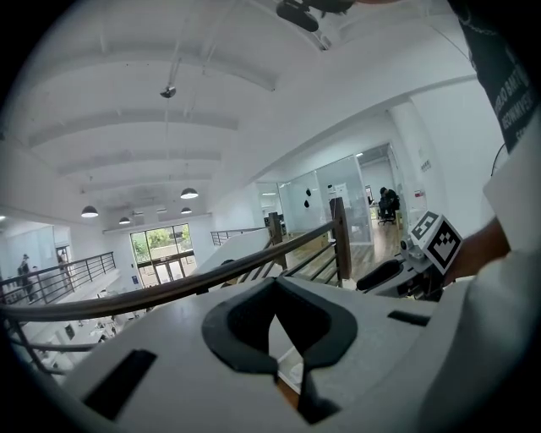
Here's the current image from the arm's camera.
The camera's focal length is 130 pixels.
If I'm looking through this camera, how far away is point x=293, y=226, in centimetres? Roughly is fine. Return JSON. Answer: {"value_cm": 470}
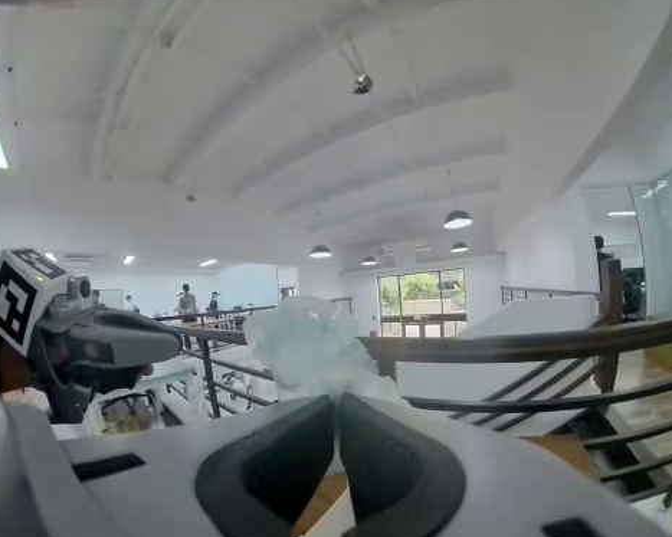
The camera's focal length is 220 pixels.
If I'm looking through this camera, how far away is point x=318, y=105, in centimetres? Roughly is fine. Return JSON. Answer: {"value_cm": 279}
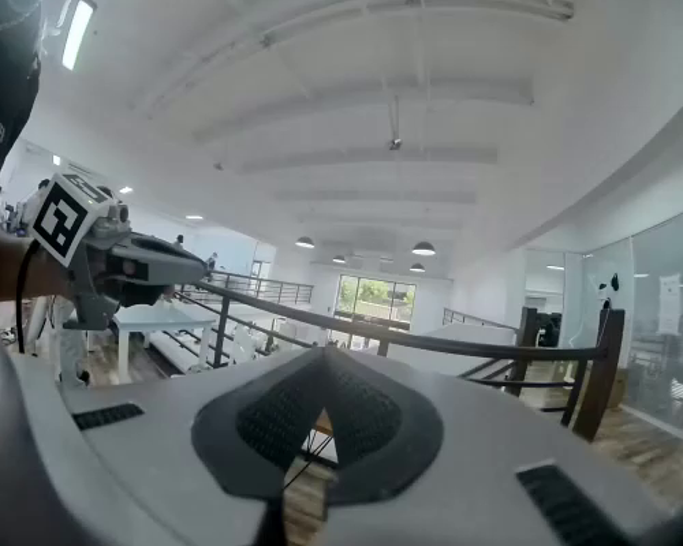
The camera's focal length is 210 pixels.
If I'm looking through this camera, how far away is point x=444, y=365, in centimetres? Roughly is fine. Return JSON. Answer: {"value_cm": 246}
